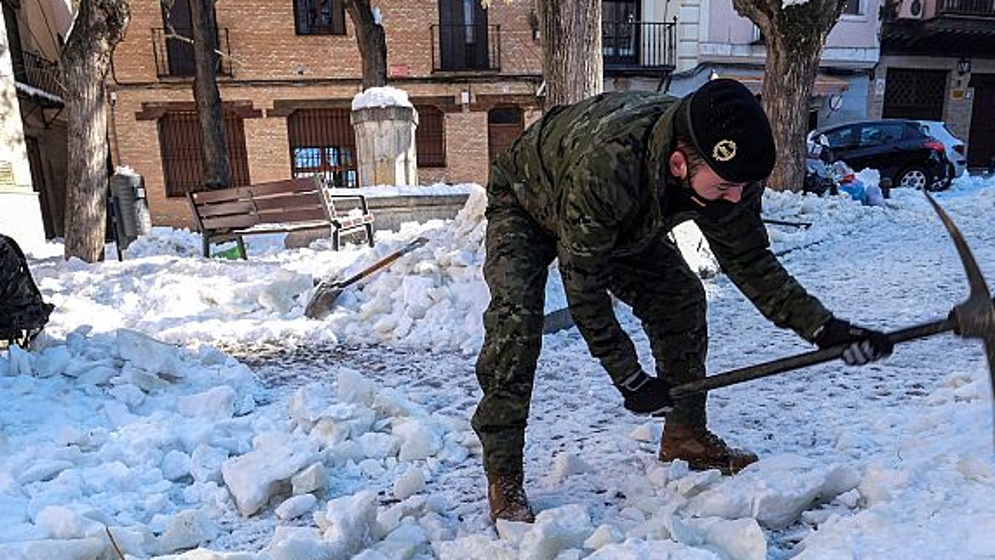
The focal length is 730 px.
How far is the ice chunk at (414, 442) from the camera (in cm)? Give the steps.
Edges: (393, 435), (442, 435)
Physical size ≈ 20.2 cm
Size in pixels = 442 - 393 = 49 px
Distance = focal length × physical size / size in pixels = 730 × 20.2 / 49 = 300.9 cm
